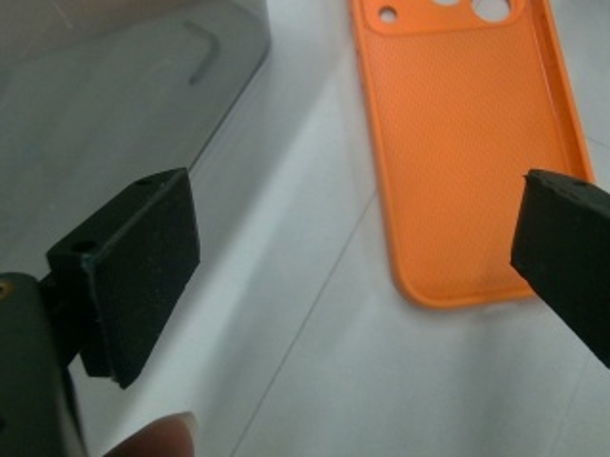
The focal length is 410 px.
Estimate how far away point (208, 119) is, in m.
0.15
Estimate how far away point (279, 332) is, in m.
0.14
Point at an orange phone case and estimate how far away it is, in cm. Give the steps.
Location: (471, 115)
Opposite edges: (376, 158), (579, 126)
Size in the image = sqrt((579 - 376)^2 + (158 - 126)^2) = 206 px
True size: about 7.6 cm
Depth = focal length * true size / size in the image = 410 * 7.6 / 206 = 15.1 cm
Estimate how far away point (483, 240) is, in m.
0.15
